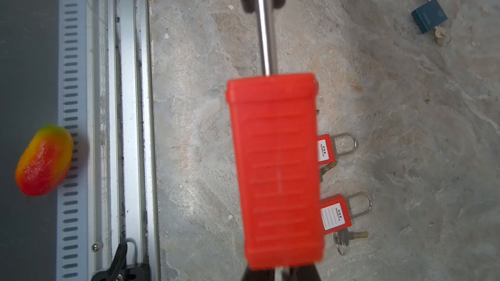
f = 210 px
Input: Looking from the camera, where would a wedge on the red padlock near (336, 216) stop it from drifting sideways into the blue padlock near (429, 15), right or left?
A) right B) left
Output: A)
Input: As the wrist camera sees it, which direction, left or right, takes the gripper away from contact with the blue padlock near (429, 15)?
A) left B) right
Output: A)
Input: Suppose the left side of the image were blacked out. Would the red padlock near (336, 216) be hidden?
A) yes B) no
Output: B)
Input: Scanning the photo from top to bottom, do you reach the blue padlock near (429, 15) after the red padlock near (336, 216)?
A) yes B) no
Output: B)
